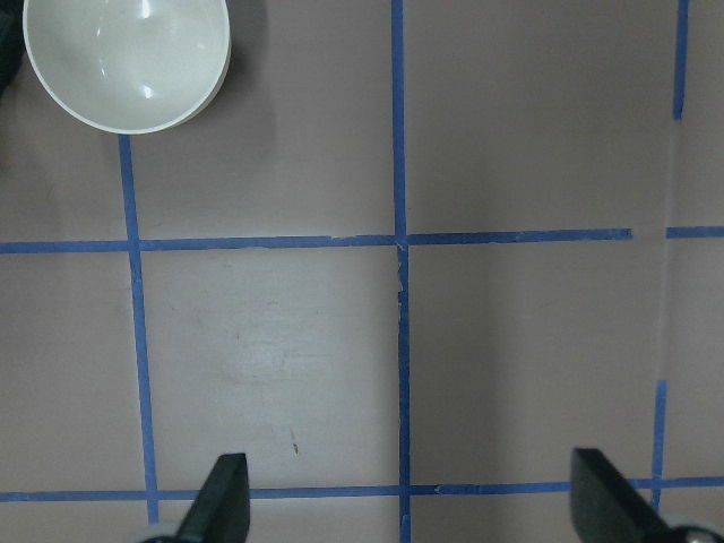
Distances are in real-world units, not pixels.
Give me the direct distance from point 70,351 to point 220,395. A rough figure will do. 14 centimeters or so.
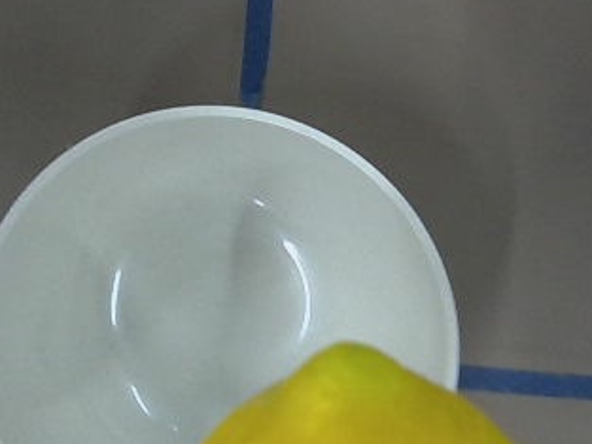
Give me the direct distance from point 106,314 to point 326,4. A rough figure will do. 14 centimeters or so.
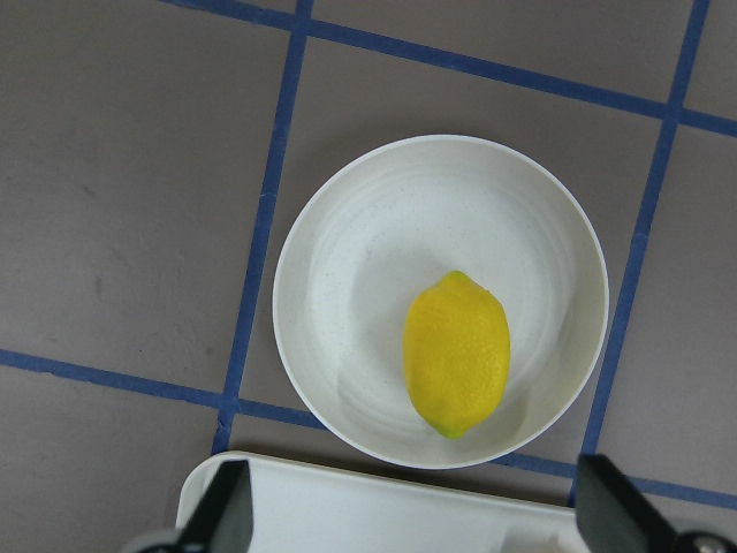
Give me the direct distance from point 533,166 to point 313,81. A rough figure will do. 14 centimeters or so.
